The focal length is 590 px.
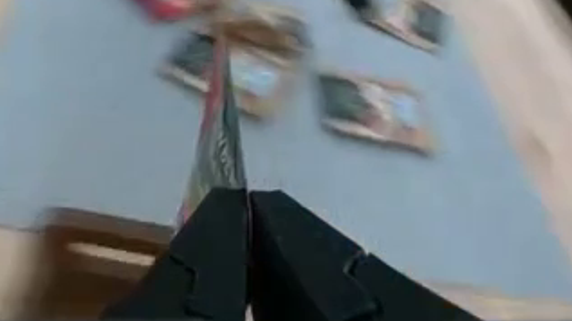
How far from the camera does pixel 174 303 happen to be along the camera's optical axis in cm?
6.2

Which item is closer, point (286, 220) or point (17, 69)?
point (286, 220)

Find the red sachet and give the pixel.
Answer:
[213,165]

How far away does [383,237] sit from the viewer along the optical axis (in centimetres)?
34.3

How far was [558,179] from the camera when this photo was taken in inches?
17.00

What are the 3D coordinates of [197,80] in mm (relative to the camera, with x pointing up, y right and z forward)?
(50, -56, 359)

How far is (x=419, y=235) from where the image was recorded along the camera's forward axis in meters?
0.353

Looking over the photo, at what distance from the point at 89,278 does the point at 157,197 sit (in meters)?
0.058

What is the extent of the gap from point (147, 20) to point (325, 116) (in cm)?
13.6

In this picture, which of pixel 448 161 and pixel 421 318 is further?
pixel 448 161

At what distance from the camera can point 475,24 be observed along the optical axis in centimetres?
53.2

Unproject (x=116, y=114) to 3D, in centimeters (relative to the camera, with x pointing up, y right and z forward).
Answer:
(2.6, -9.8, 32.3)

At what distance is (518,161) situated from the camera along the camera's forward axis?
429 millimetres

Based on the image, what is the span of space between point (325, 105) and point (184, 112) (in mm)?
97

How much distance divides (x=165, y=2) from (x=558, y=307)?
30.0 centimetres

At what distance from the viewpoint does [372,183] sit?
1.198ft

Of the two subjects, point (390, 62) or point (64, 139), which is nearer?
point (64, 139)

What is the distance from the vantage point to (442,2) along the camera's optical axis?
21.14 inches
